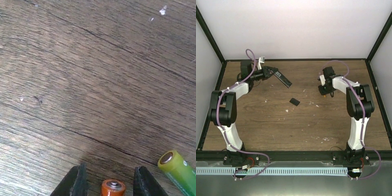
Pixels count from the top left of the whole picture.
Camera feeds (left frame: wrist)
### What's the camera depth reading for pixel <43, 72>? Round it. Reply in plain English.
The depth at pixel <43, 72> is 4 inches.

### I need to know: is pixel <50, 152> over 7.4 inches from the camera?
no

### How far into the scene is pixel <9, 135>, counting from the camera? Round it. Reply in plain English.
The picture puts pixel <9, 135> at a depth of 4 inches.

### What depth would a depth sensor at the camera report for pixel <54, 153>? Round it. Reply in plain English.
From where the picture was taken, pixel <54, 153> is about 4 inches away.

